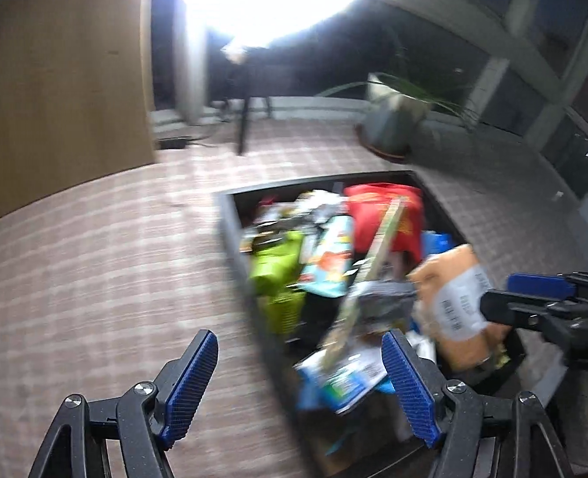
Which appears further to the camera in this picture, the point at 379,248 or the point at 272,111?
the point at 272,111

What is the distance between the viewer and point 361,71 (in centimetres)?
55.6

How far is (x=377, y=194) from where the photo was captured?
1.069 feet

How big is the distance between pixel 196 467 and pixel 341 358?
18.5 centimetres

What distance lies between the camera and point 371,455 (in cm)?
20.7

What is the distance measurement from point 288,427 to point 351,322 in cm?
12.8

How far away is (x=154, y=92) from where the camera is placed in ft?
1.462

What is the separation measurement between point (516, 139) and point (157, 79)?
149.5 centimetres

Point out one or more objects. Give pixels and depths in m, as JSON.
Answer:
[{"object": "checked tablecloth", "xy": [107, 270], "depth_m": 0.288}]

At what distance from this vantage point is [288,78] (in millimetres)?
528

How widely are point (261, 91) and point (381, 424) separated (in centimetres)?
63.0

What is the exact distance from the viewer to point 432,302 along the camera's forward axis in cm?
23.3

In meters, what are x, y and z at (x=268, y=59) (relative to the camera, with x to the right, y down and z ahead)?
(-0.054, -0.376, 0.474)

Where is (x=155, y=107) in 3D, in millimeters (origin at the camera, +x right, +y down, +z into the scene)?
(-293, -282, 471)

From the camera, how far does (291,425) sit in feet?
0.739

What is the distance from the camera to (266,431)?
0.716 ft

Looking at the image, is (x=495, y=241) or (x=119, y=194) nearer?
(x=119, y=194)

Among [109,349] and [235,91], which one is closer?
[109,349]
